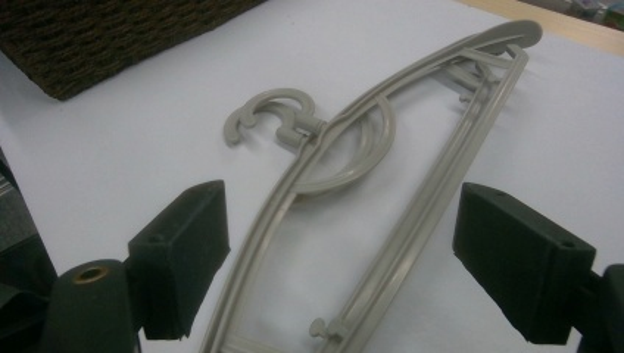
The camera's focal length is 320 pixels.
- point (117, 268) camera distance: 6.4 cm
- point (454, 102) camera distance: 29.4 cm
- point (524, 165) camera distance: 24.6 cm
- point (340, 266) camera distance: 20.8 cm
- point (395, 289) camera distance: 19.0 cm
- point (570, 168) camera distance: 24.2 cm
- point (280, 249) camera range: 21.8 cm
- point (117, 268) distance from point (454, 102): 30.0 cm
